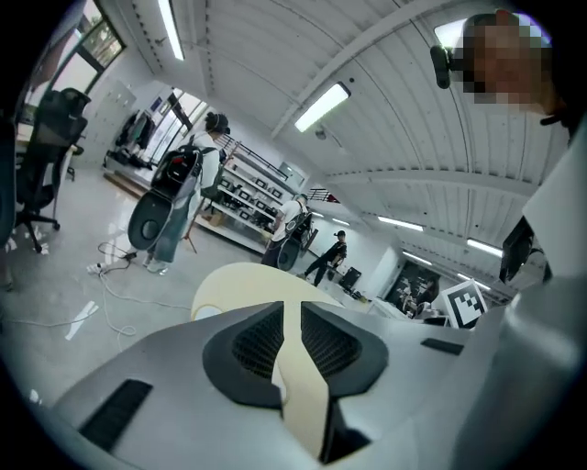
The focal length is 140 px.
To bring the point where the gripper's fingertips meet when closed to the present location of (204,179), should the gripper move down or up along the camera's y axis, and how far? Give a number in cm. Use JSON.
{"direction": "up", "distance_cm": 51.7}

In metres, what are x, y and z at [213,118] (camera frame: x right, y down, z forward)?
(-0.712, -0.989, 0.886)

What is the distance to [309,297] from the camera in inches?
32.94

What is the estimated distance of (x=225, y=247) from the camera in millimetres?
2712

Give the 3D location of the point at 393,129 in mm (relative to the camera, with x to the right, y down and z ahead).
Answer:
(1382, -1450, 1423)

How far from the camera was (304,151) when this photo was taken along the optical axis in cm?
339.3

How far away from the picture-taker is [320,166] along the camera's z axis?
3.72 meters

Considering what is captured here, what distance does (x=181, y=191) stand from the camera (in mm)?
811

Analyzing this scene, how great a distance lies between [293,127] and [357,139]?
1.40 metres

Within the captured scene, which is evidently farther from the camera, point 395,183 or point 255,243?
point 255,243

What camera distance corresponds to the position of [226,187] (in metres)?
2.81

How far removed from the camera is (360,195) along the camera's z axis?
12.637ft

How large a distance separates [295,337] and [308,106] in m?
2.70

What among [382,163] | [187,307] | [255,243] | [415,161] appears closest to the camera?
[187,307]

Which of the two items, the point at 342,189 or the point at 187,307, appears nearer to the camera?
the point at 187,307

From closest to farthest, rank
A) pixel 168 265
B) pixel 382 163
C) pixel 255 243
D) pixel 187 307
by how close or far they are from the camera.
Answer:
pixel 187 307, pixel 168 265, pixel 382 163, pixel 255 243

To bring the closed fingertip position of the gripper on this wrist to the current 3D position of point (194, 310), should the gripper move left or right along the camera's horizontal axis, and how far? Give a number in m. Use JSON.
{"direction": "left", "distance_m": 0.290}

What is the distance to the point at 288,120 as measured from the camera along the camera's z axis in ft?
7.83

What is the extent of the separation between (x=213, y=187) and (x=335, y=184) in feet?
11.91

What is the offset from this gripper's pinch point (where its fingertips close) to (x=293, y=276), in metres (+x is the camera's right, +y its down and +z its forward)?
(-0.027, 0.282, 0.915)

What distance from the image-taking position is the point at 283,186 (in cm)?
342.3

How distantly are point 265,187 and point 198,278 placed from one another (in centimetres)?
236.6

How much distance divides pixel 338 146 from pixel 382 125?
2.679 feet

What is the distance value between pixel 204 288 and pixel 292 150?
3.90 metres

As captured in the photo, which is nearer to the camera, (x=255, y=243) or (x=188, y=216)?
(x=188, y=216)

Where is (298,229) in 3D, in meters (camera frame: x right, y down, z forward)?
(0.044, -0.056, 1.990)

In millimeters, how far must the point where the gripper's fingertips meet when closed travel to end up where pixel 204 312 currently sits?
368
